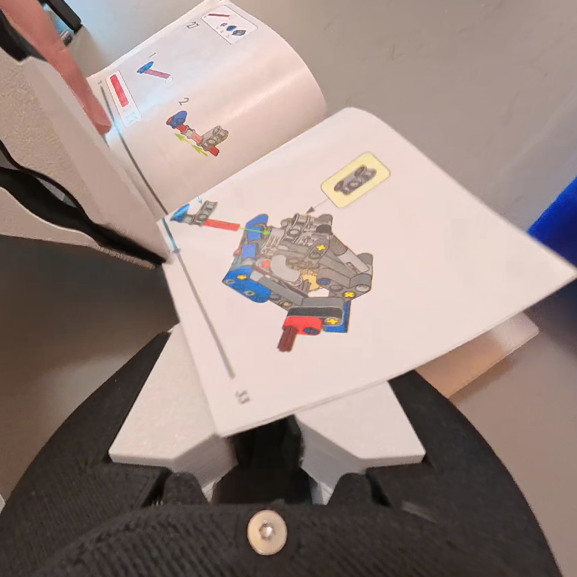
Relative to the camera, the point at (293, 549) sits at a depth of 4.6 cm.
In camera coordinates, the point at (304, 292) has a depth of 10.1 cm.
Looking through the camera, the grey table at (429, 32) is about 18.6 cm away.
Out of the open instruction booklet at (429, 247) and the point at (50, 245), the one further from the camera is the point at (50, 245).
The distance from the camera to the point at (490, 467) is 6.5 cm.
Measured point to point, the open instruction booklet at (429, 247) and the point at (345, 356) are 4.3 cm apart.
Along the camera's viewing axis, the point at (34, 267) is 17.5 cm out.
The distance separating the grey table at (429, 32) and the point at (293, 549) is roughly 23.2 cm.
